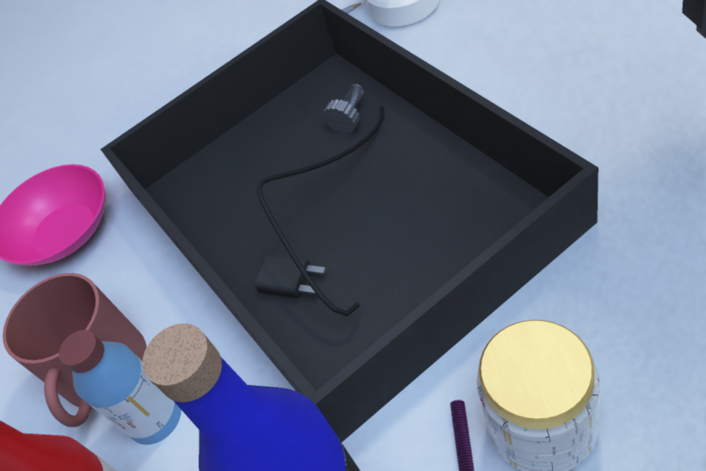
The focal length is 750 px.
Question: Let me know whether the bolt at (344, 111) is farther from the camera than 40cm. Yes or no?
Answer: Yes.

Question: Next: pixel (117, 74) or the charger at (284, 277), which is closer to the camera? Use a full sentence.
Answer: When pixel (117, 74) and the charger at (284, 277) are compared by distance to the camera, the closer is the charger at (284, 277).

Question: Estimate the real-world distance between pixel (129, 203) and the charger at (284, 277). Use a full sentence.
Answer: The distance separating pixel (129, 203) and the charger at (284, 277) is roughly 24.7cm.

Question: Of the jar at (539, 396) and pixel (401, 309), which is a longer way from the camera? Use a full sentence.
Answer: Depth comparison of the jar at (539, 396) and pixel (401, 309): the farther is pixel (401, 309).

Question: ok so pixel (326, 199) and pixel (0, 146), which one is further away from the camera in this shot
Use a full sentence.
Answer: When pixel (326, 199) and pixel (0, 146) are compared by camera distance, the farther is pixel (0, 146).

Question: Between the jar at (539, 396) and pixel (401, 309), how far is it? Tell me briefly.
Answer: From pixel (401, 309) to the jar at (539, 396) it is 19.7cm.

Question: In this photo, does pixel (129, 203) lie less than 50cm from the point the shot was taken from? Yes or no?
Answer: No.

